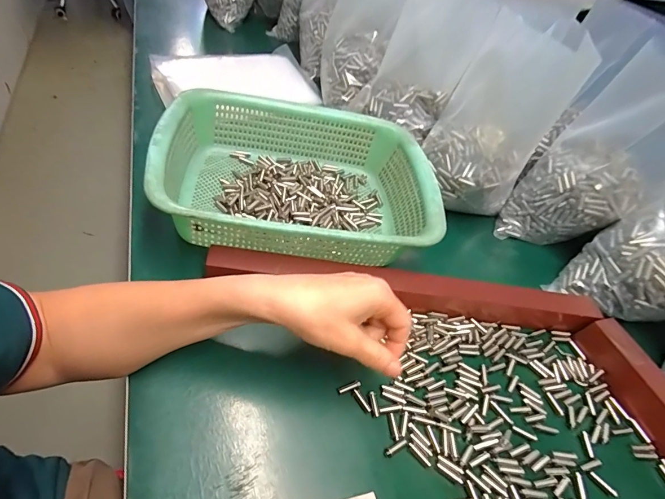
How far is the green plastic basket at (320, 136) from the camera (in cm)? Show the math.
Edges: (144, 164), (444, 206)
True size ≈ 34.6 cm
Size in the image = √((444 - 144)² + (206 - 164)²) = 303 px
Focal length ≈ 360 px
Distance from the camera = focal length · true size / size in the image = 360 · 34.6 / 303 = 41.1 cm
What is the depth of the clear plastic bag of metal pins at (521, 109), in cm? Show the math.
Edges: (563, 15), (448, 210)
True size ≈ 27.1 cm
Size in the image = √((563 - 448)² + (210 - 15)²) = 226 px
Distance from the camera = focal length · true size / size in the image = 360 · 27.1 / 226 = 43.2 cm
